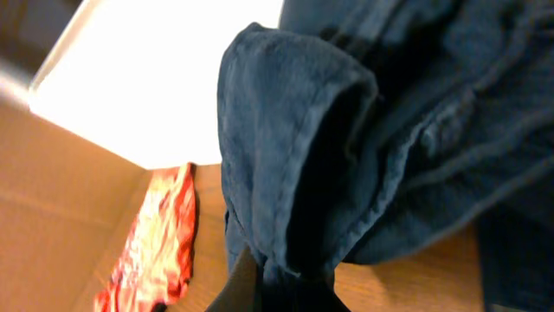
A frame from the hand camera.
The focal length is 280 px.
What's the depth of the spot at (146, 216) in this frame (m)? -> about 0.710 m
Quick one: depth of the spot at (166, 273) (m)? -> about 0.551 m
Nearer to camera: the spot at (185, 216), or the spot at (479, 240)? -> the spot at (479, 240)
